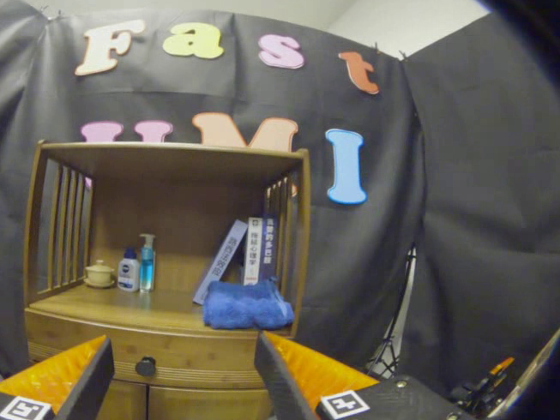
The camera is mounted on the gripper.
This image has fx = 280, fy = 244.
Is the camera closer to the spot at pixel <177, 305> than to the blue towel at <247, 306>? (yes/no) No.
Depth estimate for the countertop at <110, 308>, please. No need to be exact. 48 cm.
For this image, is the spot at pixel <170, 156> less than 70 cm away from the camera? (yes/no) Yes.
closer one? the spot at pixel <351, 276> / the spot at pixel <417, 219> The spot at pixel <351, 276>.
Estimate the true distance between the blue towel at <247, 306> and the countertop at <110, 308>. No need to be exact. 30 cm.
